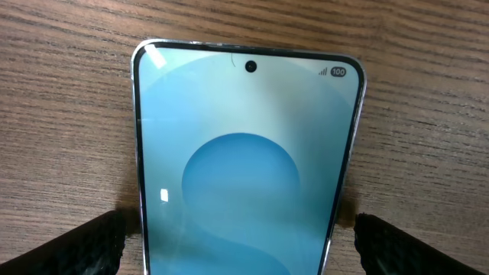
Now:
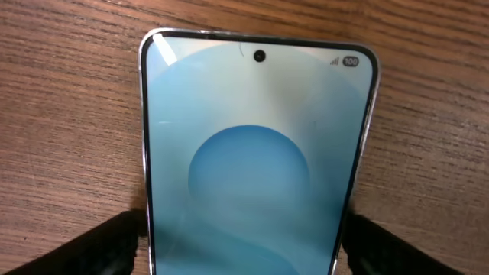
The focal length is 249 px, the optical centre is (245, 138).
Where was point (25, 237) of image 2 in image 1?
hidden
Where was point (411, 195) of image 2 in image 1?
[427, 201]
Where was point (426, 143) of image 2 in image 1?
[440, 153]
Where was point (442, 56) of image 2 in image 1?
[454, 74]
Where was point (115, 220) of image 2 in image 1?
on the gripper
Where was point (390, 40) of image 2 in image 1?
[406, 61]
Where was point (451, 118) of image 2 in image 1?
[464, 129]
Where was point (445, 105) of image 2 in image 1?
[458, 118]
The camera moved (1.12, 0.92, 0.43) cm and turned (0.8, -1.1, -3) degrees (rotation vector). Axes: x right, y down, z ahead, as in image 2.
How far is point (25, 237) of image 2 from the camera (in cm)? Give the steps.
Match in image 1: hidden, so can't triangulate
Depth ~ 10.0 cm
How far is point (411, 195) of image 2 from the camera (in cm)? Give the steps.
Match in image 1: (427, 201)
Lens distortion: small
Corrected for the turn = (427, 201) rotated by (-0.8, 1.1, 3) degrees = (431, 215)
Parallax in x = 431 - 411 = 20 px
Pixels from centre = 431 - 245 = 186 px
Depth = (focal length * move right - pixels from centre * move ahead) / parallax = (249 * 1.12 - 186 * 0.43) / 20 = (278.88 - 79.98) / 20 = 198.9 / 20 = 9.9 cm
